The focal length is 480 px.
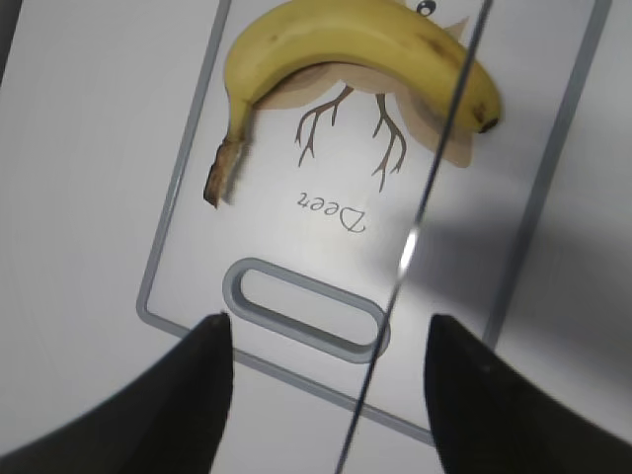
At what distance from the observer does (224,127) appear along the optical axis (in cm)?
31.7

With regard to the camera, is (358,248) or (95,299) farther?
(95,299)

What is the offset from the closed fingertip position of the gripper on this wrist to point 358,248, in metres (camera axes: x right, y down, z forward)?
(0.023, -0.016, 0.176)

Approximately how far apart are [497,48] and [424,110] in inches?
2.01

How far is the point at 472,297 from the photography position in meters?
0.280

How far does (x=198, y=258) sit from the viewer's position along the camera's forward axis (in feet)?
1.061

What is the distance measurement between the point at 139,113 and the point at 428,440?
0.281 metres

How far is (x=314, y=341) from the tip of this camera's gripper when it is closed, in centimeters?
19.0

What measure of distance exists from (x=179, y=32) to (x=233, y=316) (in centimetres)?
19.2

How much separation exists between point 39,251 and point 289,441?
22.6 cm

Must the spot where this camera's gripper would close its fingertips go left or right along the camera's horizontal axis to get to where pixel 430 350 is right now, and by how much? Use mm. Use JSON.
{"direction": "right", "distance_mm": 24}

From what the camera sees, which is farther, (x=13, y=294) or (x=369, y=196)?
(x=13, y=294)

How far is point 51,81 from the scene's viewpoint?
350 millimetres

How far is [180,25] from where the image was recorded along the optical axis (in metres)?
0.324

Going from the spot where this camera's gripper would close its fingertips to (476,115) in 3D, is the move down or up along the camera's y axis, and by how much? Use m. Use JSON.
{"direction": "up", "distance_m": 0.089}

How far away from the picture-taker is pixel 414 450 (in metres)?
0.296

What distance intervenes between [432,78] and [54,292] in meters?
0.300

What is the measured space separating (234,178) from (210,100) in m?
0.054

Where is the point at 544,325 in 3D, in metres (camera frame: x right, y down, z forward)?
(0.128, 0.058, 0.276)

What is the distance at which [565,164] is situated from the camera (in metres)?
0.270

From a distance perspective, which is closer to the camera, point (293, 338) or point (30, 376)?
point (293, 338)

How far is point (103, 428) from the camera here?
0.072 metres

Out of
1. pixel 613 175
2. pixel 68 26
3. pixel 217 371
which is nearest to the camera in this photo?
pixel 217 371

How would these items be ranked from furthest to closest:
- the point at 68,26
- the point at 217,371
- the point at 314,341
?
the point at 68,26
the point at 314,341
the point at 217,371

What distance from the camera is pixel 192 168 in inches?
12.73

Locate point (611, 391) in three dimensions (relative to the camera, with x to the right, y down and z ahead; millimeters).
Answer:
(161, 93, 268)

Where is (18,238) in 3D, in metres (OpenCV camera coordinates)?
(-0.223, 0.012, 0.363)
